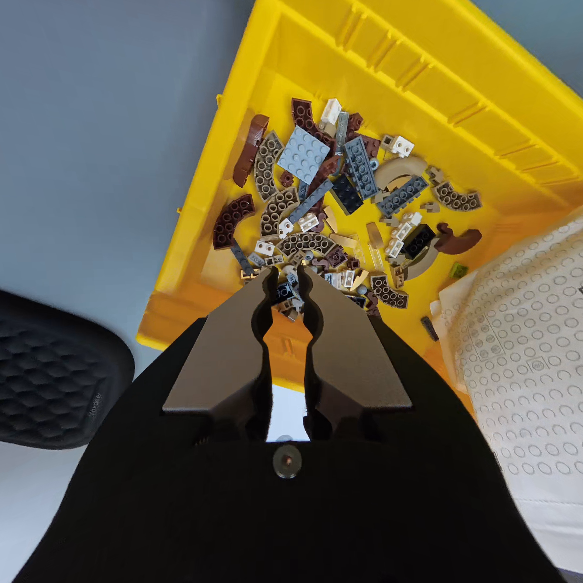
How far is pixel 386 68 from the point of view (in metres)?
0.156

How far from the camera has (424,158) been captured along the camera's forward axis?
8.69 inches

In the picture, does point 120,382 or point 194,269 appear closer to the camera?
point 194,269

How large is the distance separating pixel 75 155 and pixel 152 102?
0.072m

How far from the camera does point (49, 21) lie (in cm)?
16.8

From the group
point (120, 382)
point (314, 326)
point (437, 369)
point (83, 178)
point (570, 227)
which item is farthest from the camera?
point (437, 369)

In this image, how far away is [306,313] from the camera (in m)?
0.106

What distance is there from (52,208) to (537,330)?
366mm

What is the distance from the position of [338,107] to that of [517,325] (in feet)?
0.699

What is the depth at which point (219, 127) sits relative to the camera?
156 mm

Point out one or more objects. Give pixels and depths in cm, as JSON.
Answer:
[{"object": "larger white numbered paper bag", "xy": [520, 363], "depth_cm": 16.6}, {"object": "light grey square plate", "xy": [304, 154], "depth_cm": 20.0}, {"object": "yellow bin", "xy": [410, 79], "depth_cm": 15.6}]

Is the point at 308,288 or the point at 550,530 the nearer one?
the point at 308,288

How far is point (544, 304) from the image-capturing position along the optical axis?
16.3 centimetres

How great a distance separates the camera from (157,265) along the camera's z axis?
216 millimetres

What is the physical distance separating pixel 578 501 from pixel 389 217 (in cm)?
21.5

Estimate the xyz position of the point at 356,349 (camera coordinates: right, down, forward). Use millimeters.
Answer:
(22, 19, 81)

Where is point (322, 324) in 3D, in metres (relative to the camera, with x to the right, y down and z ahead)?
(0.011, 0.012, 0.092)

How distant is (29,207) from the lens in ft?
0.628
